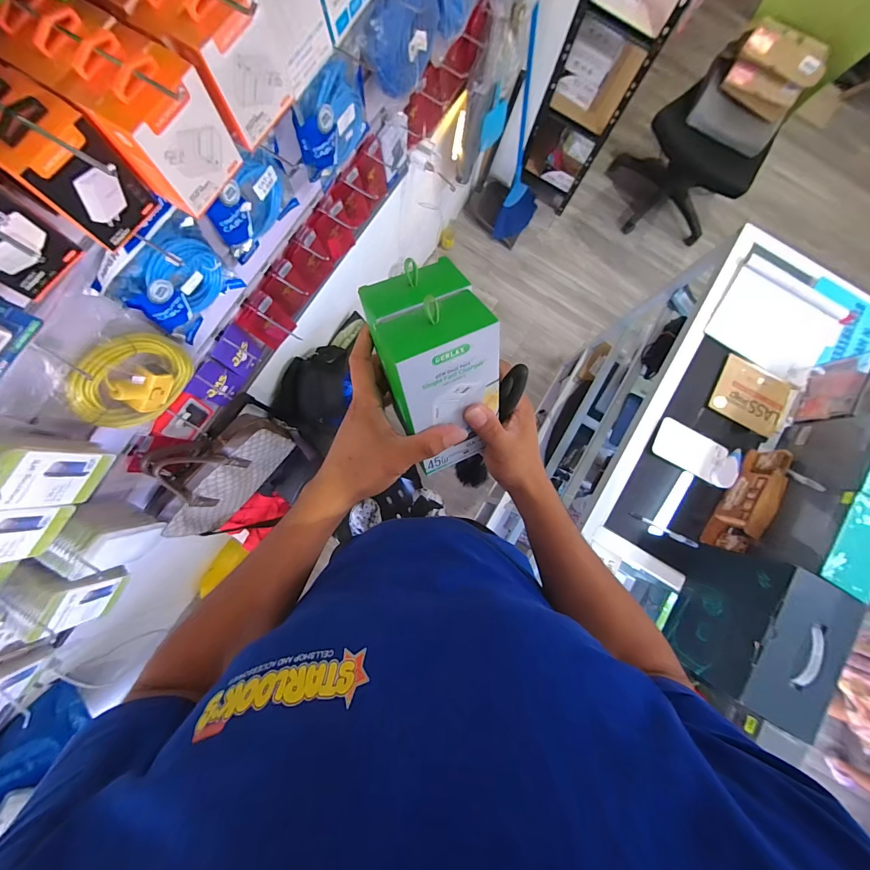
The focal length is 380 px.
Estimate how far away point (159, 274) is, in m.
0.605
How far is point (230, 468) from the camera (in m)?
0.893
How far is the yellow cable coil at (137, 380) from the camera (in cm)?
64.4
